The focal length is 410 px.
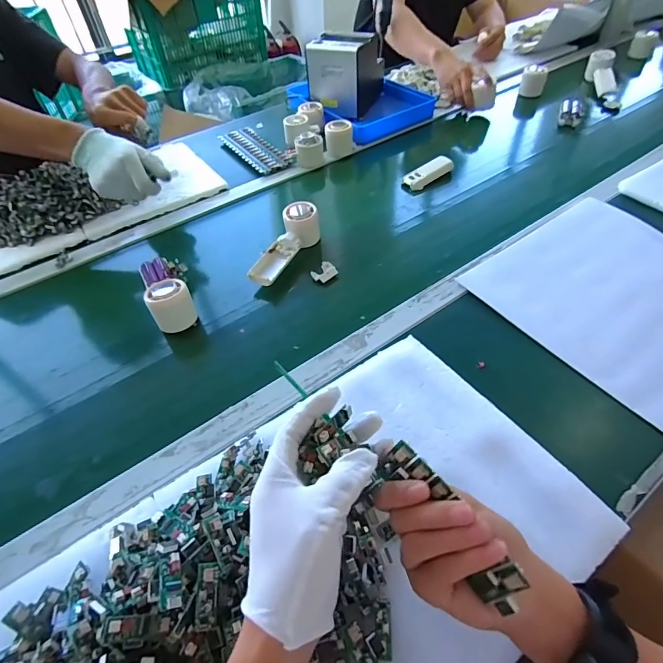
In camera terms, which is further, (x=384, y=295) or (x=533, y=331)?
(x=384, y=295)

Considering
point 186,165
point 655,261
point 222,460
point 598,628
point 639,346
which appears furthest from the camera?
point 186,165

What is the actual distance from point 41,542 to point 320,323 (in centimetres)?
38.5

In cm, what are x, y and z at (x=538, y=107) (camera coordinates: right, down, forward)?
(53.8, -58.3, 106.5)

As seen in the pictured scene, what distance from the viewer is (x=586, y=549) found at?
0.35m

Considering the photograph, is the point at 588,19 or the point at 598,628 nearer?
the point at 598,628

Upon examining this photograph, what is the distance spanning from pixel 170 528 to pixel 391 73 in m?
1.22

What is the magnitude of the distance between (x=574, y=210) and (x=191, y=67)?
232.9 centimetres

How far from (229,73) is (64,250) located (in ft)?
7.00

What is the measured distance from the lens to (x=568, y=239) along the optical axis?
0.63 metres

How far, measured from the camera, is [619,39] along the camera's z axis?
1.25m

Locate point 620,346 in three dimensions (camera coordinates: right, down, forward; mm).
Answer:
(360, 19, 509)

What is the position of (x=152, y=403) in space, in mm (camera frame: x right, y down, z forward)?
(-220, 88, 502)

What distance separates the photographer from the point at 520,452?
0.40m

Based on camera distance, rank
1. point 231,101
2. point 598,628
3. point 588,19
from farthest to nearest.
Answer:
point 231,101
point 588,19
point 598,628

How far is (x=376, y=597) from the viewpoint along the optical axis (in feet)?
1.05

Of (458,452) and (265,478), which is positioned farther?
(458,452)

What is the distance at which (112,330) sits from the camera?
4.378 feet

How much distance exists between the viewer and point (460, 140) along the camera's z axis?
106.9cm

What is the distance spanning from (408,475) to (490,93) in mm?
978

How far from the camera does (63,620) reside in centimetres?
29.6

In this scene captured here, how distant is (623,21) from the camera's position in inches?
48.32

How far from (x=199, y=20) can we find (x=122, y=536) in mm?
2634
